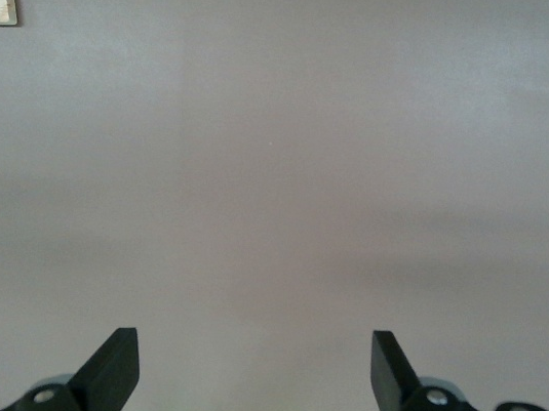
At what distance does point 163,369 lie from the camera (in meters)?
0.66

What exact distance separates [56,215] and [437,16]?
0.61 metres

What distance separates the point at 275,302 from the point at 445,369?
310 millimetres

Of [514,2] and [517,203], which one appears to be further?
[517,203]

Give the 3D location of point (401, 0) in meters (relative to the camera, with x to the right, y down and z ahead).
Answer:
(0.171, -0.276, 0.518)

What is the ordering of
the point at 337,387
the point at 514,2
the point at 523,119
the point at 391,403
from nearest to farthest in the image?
the point at 391,403
the point at 514,2
the point at 523,119
the point at 337,387

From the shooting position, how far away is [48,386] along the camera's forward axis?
0.14 metres

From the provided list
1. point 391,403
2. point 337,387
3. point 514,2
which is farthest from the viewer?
point 337,387

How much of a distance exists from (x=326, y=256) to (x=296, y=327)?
12.9cm

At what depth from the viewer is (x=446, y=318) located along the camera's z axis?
2.079ft

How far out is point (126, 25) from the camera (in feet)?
1.74

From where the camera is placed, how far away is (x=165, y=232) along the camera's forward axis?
60.3cm

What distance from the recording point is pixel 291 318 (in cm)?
63.6

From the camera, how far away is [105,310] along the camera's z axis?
25.03 inches

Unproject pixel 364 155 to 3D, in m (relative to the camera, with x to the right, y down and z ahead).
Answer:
(0.131, -0.073, 0.571)

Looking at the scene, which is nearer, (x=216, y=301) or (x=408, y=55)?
(x=408, y=55)

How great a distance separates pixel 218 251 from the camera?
610 millimetres

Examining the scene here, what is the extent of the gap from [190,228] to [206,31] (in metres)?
0.28

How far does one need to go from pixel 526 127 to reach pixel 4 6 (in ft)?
2.41

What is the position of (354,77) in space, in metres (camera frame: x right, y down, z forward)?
(0.111, -0.179, 0.544)

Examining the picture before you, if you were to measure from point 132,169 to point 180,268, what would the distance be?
6.48 inches

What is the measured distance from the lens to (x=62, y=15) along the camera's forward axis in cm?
53.0

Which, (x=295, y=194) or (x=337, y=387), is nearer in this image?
(x=295, y=194)
